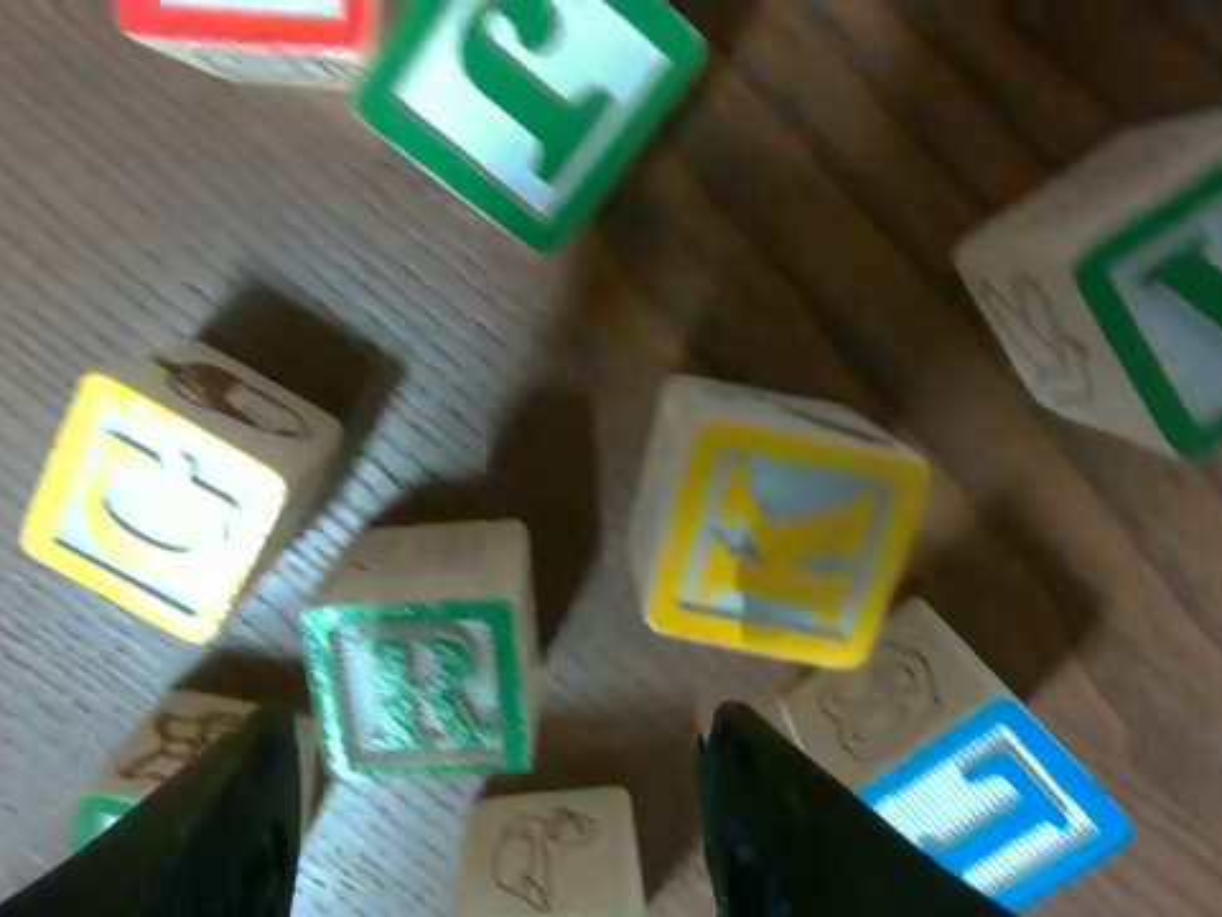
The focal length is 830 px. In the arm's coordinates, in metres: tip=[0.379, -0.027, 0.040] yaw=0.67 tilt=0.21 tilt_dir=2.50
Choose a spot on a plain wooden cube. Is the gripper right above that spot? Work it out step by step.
Plain wooden cube: at (548, 854)
Going straight down, the gripper lands at: (492, 667)
Error right in the image ≈ 0.010 m
Error up in the image ≈ -0.042 m
Image right, in the arm's axes = (cos(yaw), sin(yaw)) = (cos(0.67), sin(0.67)) = (0.784, 0.621)
Image up, in the arm's axes = (-sin(yaw), cos(yaw)) = (-0.621, 0.784)
Move = error right · image right + error up · image up = 0.010 · (0.784, 0.621) + (-0.042) · (-0.621, 0.784) = (0.034, -0.027) m
Goal = tip + move = (0.379, -0.027) + (0.034, -0.027) = (0.413, -0.054) m
Distance to move = √(0.034² + (-0.027)²) = 0.043 m
Lined up (within 0.02 m)? 0.043 ≥ 0.02, so no
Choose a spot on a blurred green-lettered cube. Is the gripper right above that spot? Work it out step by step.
Blurred green-lettered cube: at (418, 686)
Going straight down, the gripper lands at: (492, 667)
Error right in the image ≈ -0.010 m
Error up in the image ≈ -0.003 m
Image right, in the arm's axes = (cos(yaw), sin(yaw)) = (cos(0.67), sin(0.67)) = (0.784, 0.621)
Image up, in the arm's axes = (-sin(yaw), cos(yaw)) = (-0.621, 0.784)
Move = error right · image right + error up · image up = -0.010 · (0.784, 0.621) + (-0.003) · (-0.621, 0.784) = (-0.006, -0.009) m
Goal = tip + move = (0.379, -0.027) + (-0.006, -0.009) = (0.373, -0.036) m
Distance to move = √((-0.006)² + (-0.009)²) = 0.011 m
Lined up (within 0.02 m)? 0.011 < 0.02, so yes
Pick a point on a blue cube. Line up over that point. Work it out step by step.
Blue cube: at (996, 803)
Going straight down, the gripper lands at: (492, 667)
Error right in the image ≈ 0.070 m
Error up in the image ≈ -0.017 m
Image right, in the arm's axes = (cos(yaw), sin(yaw)) = (cos(0.67), sin(0.67)) = (0.784, 0.621)
Image up, in the arm's axes = (-sin(yaw), cos(yaw)) = (-0.621, 0.784)
Move = error right · image right + error up · image up = 0.070 · (0.784, 0.621) + (-0.017) · (-0.621, 0.784) = (0.065, 0.030) m
Goal = tip + move = (0.379, -0.027) + (0.065, 0.030) = (0.444, 0.003) m
Distance to move = √(0.065² + 0.030²) = 0.072 m
Lined up before moving (within 0.02 m)? 0.072 ≥ 0.02, so no
